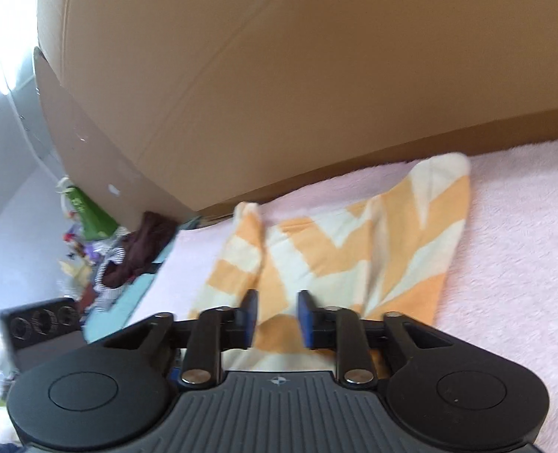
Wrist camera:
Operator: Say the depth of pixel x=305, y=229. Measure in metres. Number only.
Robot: 0.204
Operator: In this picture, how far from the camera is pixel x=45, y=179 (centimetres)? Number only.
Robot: 181.3
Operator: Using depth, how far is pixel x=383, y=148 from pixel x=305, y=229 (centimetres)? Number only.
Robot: 9.3
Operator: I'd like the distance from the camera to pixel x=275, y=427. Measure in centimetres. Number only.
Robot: 4.0
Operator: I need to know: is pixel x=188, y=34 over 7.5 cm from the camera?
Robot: yes
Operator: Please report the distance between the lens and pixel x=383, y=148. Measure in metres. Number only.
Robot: 0.209
